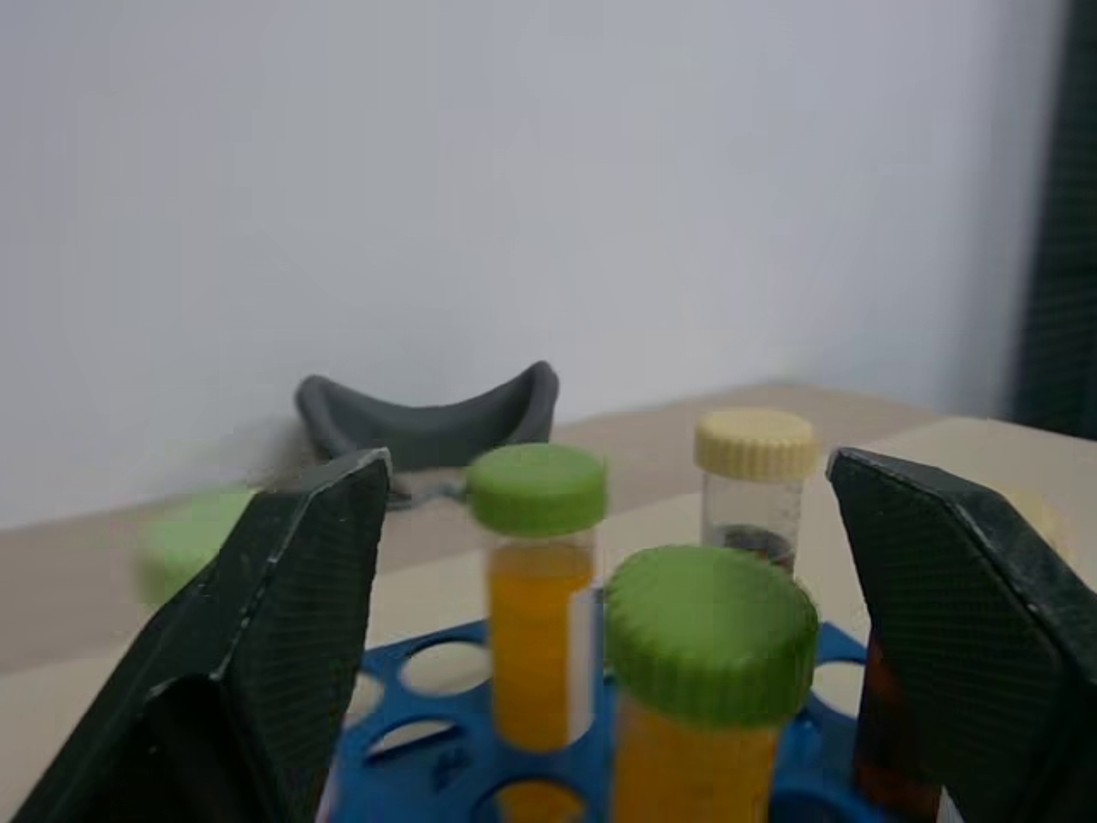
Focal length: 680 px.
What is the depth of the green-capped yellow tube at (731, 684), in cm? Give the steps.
Physical size ≈ 3.0 cm
Edges: (616, 684), (811, 684)
Size in the image = 811 - 616 = 195 px
Distance from the camera = focal length × physical size / size in the image = 680 × 3.0 / 195 = 10.5 cm
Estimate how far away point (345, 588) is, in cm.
8.3
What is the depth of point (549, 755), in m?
0.17
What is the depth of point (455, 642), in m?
0.22
